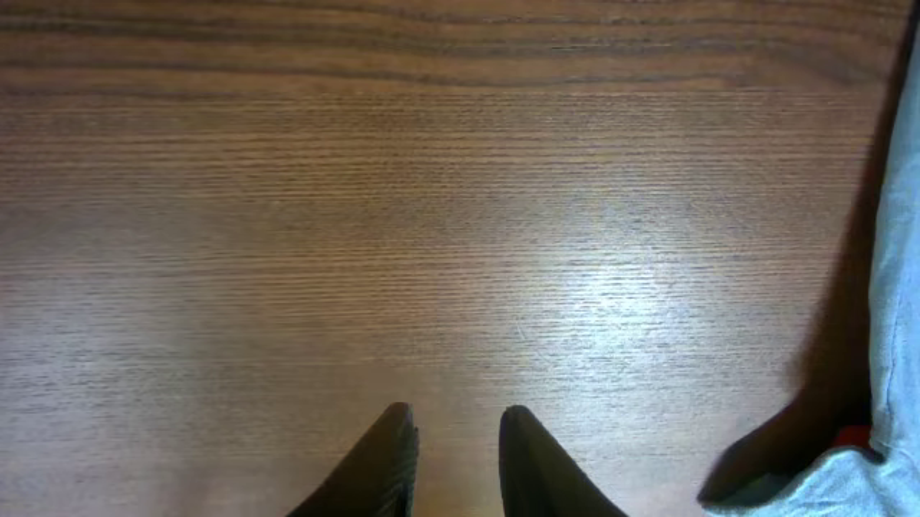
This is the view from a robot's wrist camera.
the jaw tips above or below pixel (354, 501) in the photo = above
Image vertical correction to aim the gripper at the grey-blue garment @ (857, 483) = down
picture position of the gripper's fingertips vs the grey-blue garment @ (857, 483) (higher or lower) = higher
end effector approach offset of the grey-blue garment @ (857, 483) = 0.094 m
